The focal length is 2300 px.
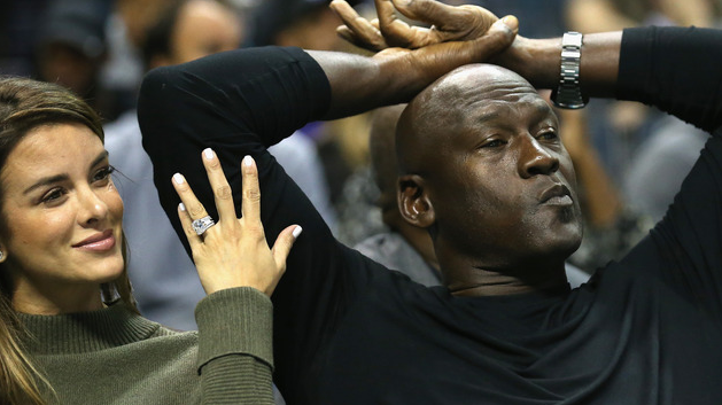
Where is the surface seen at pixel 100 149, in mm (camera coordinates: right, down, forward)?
(-503, -102, 4438)

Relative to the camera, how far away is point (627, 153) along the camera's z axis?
36.6ft

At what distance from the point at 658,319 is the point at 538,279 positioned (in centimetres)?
31

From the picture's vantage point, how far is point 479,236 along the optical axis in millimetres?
4543

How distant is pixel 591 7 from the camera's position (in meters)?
10.8

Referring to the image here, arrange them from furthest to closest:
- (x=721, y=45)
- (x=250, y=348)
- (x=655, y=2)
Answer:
(x=655, y=2)
(x=721, y=45)
(x=250, y=348)

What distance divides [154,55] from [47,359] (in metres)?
3.86

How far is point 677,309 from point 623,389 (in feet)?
0.97

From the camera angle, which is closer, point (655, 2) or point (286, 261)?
point (286, 261)

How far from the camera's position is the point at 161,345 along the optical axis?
176 inches

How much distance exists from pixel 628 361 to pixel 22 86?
1.28m

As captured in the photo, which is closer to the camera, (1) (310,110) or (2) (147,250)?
(1) (310,110)

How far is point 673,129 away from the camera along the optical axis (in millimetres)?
8776

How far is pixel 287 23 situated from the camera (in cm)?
960

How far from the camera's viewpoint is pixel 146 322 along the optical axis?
467cm

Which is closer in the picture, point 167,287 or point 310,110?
point 310,110

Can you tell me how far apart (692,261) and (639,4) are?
6345 millimetres

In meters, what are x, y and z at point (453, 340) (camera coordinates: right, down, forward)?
(0.18, 0.26, 4.39)

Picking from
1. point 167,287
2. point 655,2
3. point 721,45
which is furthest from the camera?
point 655,2

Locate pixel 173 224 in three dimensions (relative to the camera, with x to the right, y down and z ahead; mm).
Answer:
(-364, 42, 4468)

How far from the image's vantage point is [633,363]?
4335mm

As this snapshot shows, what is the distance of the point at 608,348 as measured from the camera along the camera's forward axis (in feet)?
14.4

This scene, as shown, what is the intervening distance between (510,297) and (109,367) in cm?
82
